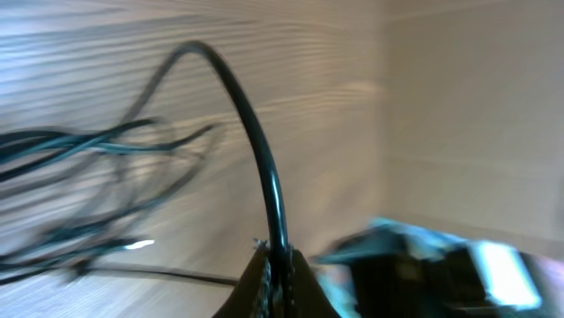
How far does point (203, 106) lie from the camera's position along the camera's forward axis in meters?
0.351

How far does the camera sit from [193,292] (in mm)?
378

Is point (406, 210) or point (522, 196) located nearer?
point (522, 196)

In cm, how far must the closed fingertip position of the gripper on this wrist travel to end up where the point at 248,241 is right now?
36.7

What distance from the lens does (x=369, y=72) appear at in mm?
702

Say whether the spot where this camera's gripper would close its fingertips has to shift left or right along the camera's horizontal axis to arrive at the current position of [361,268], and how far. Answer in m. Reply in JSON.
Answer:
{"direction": "right", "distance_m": 0.068}

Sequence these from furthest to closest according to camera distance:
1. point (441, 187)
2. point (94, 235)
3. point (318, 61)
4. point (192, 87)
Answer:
1. point (441, 187)
2. point (318, 61)
3. point (192, 87)
4. point (94, 235)

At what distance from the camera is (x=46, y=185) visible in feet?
0.796

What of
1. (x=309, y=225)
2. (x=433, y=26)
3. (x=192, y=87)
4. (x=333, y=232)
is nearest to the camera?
(x=192, y=87)

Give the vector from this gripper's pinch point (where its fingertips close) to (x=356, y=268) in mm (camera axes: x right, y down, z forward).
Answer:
(64, 60, 149)

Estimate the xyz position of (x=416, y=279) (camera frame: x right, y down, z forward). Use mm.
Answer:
(105, 94, 223)

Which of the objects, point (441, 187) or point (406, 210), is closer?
point (441, 187)

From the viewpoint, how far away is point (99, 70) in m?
0.261

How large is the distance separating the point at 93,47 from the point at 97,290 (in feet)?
0.769

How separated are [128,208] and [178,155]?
0.078 meters

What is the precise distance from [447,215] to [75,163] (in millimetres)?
902

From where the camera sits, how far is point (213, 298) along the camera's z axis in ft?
1.333

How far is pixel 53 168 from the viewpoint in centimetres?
24.5

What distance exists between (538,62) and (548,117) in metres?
0.125

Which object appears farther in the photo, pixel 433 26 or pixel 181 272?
pixel 433 26

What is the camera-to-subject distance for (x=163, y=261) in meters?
0.337

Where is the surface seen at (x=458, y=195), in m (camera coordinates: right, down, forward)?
(0.493, 0.102, 0.798)

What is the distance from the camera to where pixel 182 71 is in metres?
0.325

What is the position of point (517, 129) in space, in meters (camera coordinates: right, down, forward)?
(0.554, -0.070, 0.669)

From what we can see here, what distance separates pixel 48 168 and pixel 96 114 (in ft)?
0.199

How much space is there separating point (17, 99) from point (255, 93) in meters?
0.261

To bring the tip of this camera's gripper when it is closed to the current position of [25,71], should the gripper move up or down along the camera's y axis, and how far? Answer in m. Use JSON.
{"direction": "up", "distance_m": 0.102}
